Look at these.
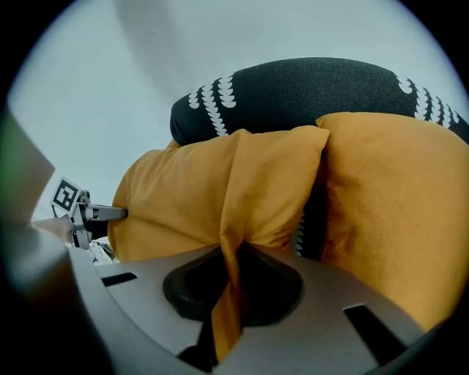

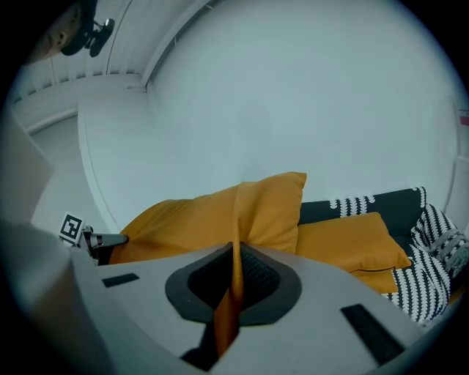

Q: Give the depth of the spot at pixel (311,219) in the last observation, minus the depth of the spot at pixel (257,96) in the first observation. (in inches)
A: 16.1 inches
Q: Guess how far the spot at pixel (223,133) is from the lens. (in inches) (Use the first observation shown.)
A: Roughly 14.3 inches
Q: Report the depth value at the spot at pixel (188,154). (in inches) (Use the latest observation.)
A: Roughly 46.2 inches
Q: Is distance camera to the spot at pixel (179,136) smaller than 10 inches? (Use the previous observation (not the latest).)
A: Nope
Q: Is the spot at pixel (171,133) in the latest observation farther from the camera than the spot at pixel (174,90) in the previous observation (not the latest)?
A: Yep
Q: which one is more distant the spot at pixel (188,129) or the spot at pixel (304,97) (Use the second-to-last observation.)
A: The spot at pixel (188,129)
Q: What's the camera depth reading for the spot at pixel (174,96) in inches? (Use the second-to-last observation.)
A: Roughly 13.7 inches
